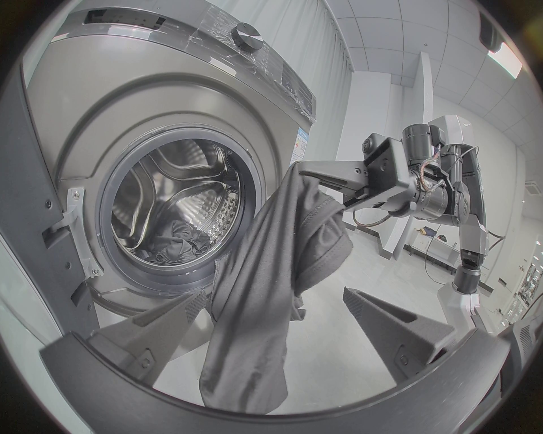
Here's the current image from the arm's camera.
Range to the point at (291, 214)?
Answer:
5.4 in
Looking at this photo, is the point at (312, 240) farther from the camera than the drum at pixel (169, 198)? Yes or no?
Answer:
no
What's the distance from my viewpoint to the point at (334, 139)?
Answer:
77.6 in
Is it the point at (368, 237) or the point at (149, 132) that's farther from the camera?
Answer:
the point at (368, 237)
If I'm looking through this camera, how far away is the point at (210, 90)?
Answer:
6.7 in
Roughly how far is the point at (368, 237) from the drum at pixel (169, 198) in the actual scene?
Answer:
104.8 in
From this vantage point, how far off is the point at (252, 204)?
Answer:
14.0 in
